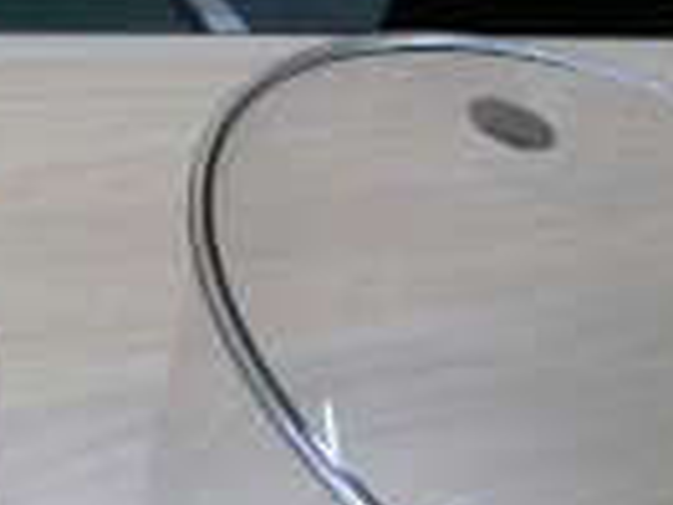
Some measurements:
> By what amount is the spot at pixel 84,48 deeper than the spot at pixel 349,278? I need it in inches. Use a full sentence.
Measured from the camera, the spot at pixel 84,48 sits behind the spot at pixel 349,278 by 10.9 inches.
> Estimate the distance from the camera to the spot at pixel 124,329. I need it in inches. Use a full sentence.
The spot at pixel 124,329 appears at a camera distance of 14.4 inches.
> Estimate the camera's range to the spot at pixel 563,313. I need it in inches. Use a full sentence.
The z-distance from the camera to the spot at pixel 563,313 is 9.7 inches.
